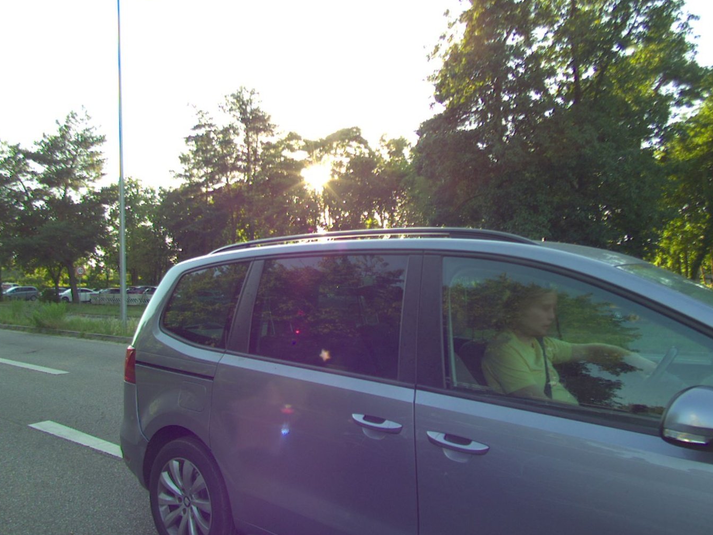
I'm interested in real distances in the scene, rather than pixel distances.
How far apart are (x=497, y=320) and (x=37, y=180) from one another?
47101mm

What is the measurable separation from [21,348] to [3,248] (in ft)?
90.5

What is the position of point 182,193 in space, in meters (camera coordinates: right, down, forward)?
(-18.74, -7.76, 55.30)

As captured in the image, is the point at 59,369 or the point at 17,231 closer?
the point at 59,369

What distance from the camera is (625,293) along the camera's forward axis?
5.75ft

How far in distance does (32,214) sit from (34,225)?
356 centimetres

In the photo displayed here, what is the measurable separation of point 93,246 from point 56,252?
2961 mm

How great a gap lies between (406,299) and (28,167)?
43.6m

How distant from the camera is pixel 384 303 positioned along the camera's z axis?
2171 mm

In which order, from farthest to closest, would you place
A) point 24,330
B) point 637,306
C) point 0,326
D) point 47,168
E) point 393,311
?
point 47,168
point 0,326
point 24,330
point 393,311
point 637,306

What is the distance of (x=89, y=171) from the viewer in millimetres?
39779

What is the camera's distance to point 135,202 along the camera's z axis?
62.8 meters

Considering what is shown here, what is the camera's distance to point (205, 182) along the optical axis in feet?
170

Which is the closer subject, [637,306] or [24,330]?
[637,306]

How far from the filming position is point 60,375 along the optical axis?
825 cm

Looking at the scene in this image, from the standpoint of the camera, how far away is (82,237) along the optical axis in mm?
35972

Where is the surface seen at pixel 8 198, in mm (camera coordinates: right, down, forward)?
(-25134, -4859, 35724)

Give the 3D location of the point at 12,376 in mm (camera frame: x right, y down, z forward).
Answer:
(-5636, 1742, 8027)

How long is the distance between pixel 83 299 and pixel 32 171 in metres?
13.9

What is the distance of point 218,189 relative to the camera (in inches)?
1995

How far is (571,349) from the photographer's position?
10.2 feet

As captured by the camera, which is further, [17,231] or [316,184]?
[316,184]

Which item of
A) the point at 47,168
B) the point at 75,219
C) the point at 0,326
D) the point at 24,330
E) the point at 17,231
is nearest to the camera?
the point at 24,330
